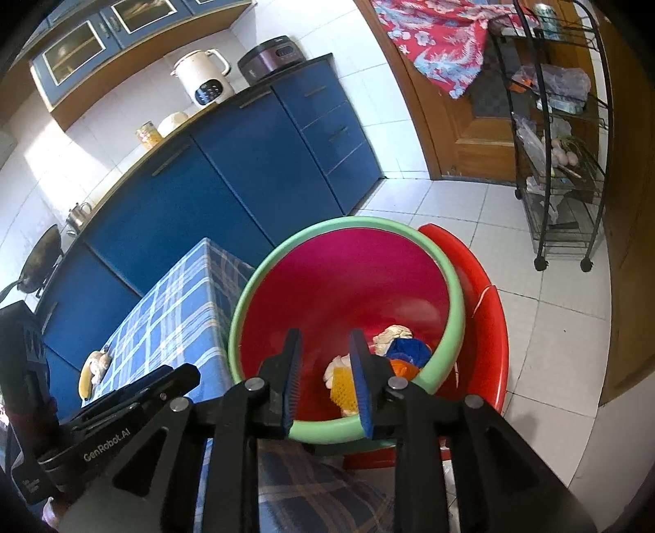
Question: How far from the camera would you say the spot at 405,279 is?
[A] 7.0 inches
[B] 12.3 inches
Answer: B

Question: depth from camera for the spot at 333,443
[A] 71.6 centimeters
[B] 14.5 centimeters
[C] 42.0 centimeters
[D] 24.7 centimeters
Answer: B

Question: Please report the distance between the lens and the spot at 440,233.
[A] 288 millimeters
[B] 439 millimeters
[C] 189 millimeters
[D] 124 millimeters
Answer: A

